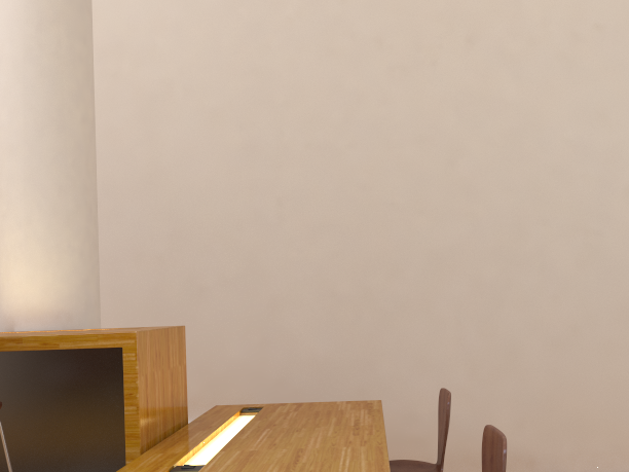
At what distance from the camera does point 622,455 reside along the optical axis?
206 inches

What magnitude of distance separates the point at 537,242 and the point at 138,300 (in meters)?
2.40

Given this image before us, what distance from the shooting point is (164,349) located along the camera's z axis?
10.8 ft

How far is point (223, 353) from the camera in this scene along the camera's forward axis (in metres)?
5.42

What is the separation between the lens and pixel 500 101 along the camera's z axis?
5.43 meters

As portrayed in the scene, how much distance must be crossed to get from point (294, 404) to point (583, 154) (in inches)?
97.1

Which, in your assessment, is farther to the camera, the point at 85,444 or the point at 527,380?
the point at 527,380

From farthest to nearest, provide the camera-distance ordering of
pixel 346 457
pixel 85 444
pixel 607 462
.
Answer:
pixel 607 462 → pixel 85 444 → pixel 346 457

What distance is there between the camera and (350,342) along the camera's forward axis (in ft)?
17.7

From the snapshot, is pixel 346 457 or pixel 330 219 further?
pixel 330 219

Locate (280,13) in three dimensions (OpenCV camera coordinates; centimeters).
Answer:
(-21, -134, 555)

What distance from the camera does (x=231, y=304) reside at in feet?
17.8

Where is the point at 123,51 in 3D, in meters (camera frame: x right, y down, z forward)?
(-1.15, -1.11, 5.59)

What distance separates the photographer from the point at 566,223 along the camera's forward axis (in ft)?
17.6

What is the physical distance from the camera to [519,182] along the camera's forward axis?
5.39 metres

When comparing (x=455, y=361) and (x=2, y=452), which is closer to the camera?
(x=2, y=452)

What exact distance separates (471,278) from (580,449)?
3.88 ft

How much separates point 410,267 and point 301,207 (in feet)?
2.44

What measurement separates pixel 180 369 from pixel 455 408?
7.52ft

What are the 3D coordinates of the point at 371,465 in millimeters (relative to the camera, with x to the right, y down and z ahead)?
(155, 624, 2456)

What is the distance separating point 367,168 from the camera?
5449mm

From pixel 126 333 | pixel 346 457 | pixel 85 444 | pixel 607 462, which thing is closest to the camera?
pixel 346 457

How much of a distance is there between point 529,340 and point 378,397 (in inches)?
37.4
